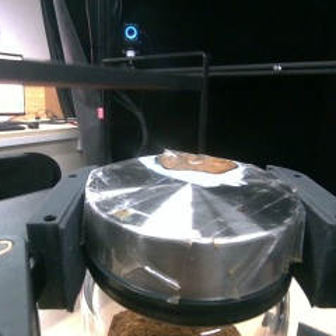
**Question:** which one closer to camera, the point at (37, 98) or the point at (28, 155)?
**Answer:** Closer: the point at (28, 155)

**Question:** camera to the point at (294, 79) distance pls
[mm]
**Answer:** About 1155 mm.

**Question:** Please tell me the depth of the point at (328, 115) as seen from the camera. [mm]
**Answer:** The depth is 1112 mm.

**Question:** How far is the point at (118, 111) from where the picture was taken, in mm?
**Answer:** Somewhere near 1637 mm.

**Question:** Which is further off, the point at (227, 18) or the point at (3, 181)?
**Answer:** The point at (227, 18) is more distant.

**Question:** So how far is the point at (118, 111) from the point at (227, 18), in mm?
**Answer:** Estimated: 705 mm.

**Question:** How far does the point at (294, 79) sit from the point at (28, 155), in mm?
**Answer:** They're about 977 mm apart.

**Question:** how far apart the point at (3, 181) and the point at (37, 98)
[mm]
**Answer:** Roughly 1177 mm.

